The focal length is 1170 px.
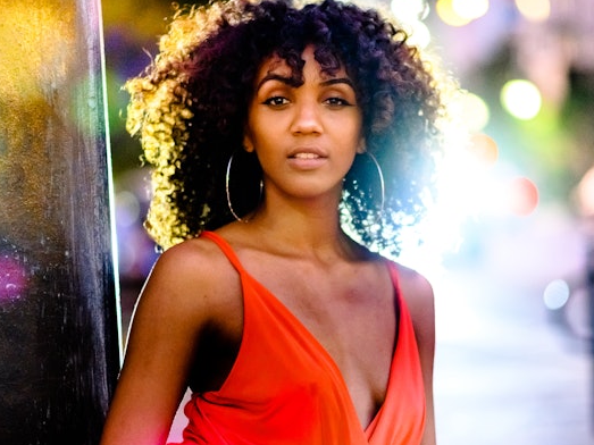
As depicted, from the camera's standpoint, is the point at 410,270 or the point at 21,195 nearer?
the point at 21,195

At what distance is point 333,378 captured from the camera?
6.99ft

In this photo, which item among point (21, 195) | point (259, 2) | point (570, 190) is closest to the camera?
point (21, 195)

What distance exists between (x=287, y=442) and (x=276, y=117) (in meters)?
0.66

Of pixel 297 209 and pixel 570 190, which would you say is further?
pixel 570 190

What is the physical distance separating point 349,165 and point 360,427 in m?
0.59

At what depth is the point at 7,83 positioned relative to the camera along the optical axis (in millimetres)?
2097

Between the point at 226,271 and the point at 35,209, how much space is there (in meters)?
0.36

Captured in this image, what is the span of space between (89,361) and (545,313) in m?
12.6

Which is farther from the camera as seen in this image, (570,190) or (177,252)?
(570,190)

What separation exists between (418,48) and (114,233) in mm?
853

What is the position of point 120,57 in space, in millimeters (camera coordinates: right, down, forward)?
(-1398, -1314, 9424)

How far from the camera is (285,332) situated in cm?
214

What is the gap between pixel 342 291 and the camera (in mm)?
2384

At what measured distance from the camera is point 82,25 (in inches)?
85.8

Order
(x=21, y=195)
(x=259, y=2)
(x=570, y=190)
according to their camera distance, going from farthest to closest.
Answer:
1. (x=570, y=190)
2. (x=259, y=2)
3. (x=21, y=195)

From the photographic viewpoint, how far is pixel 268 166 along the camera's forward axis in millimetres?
2392

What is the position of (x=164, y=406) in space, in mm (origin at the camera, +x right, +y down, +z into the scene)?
(-236, 328, 2106)

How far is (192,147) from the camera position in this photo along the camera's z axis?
2601mm

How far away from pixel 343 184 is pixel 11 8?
38.1 inches

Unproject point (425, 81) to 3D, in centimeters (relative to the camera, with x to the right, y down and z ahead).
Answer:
(29, -32, 269)

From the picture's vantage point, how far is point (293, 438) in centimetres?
211

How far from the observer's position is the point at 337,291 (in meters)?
2.37
